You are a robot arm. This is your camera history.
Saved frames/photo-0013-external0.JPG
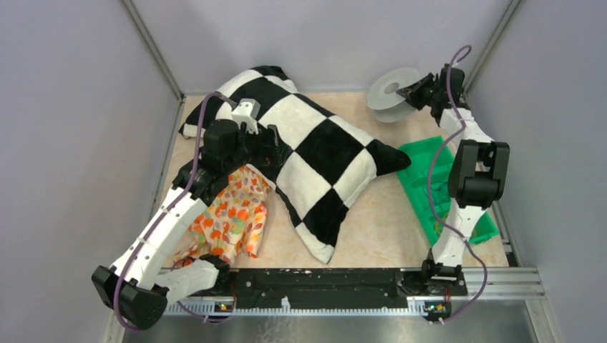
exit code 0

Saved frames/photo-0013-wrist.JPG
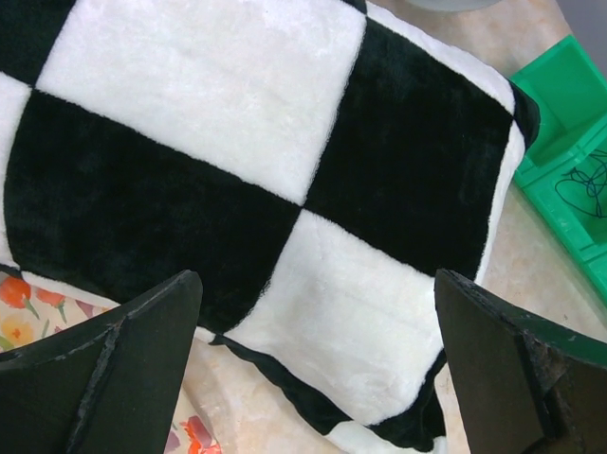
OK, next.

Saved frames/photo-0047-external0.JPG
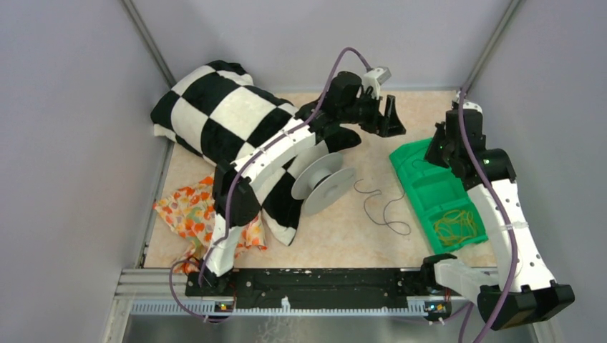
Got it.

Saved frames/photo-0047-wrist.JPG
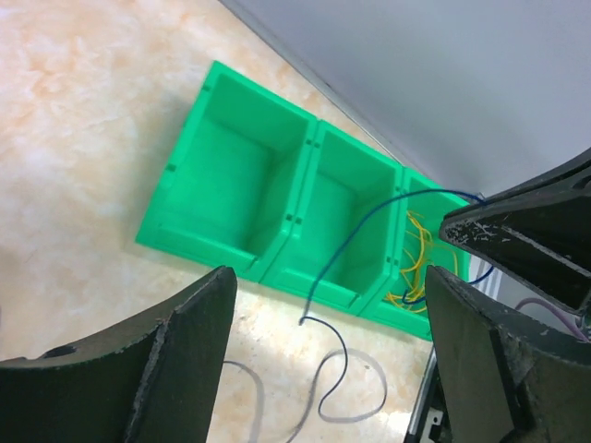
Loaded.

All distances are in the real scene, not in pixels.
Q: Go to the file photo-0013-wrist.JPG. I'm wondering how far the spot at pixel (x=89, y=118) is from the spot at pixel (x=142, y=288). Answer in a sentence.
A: The spot at pixel (x=89, y=118) lies at a distance from the spot at pixel (x=142, y=288) of about 10.8 cm.
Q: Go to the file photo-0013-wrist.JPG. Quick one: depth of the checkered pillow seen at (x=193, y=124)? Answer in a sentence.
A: The checkered pillow seen at (x=193, y=124) has a depth from the camera of 23.1 cm.
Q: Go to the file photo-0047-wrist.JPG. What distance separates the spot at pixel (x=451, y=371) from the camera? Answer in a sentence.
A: The spot at pixel (x=451, y=371) has a depth from the camera of 11.2 cm.
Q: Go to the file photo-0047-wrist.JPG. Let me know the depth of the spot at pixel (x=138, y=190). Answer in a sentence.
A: From the lens, the spot at pixel (x=138, y=190) is about 40.3 cm away.
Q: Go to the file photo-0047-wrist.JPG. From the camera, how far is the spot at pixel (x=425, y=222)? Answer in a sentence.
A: The spot at pixel (x=425, y=222) sits 55.6 cm from the camera.
